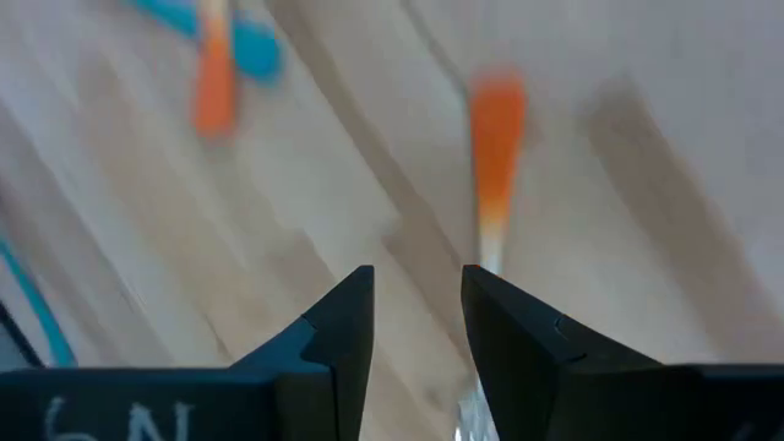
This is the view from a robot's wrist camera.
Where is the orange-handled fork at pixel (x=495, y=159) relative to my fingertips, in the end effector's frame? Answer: Right 0.026 meters, up 0.025 meters and forward 0.041 meters.
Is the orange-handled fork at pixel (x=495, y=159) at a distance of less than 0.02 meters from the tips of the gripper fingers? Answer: No.
